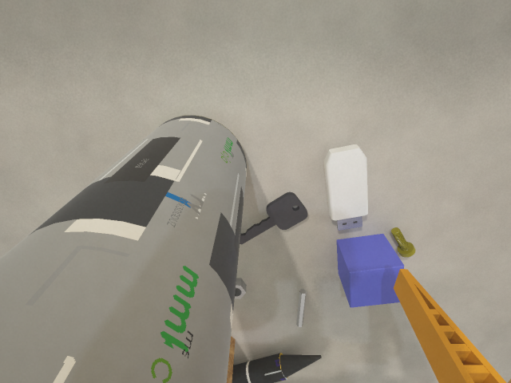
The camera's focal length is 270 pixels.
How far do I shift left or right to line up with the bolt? right: 0.073 metres
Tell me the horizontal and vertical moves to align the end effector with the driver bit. right: 0.017 metres and down: 0.072 metres
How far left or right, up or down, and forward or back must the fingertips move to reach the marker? left: 0.003 metres, down: 0.130 metres and forward: 0.025 metres
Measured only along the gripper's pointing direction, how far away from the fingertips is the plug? 0.038 metres
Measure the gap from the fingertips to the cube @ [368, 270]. 0.049 metres
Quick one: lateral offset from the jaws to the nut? left: 0.024 metres
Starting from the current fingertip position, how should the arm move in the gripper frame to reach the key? left: 0.002 metres, up: 0.005 metres and forward: 0.042 metres
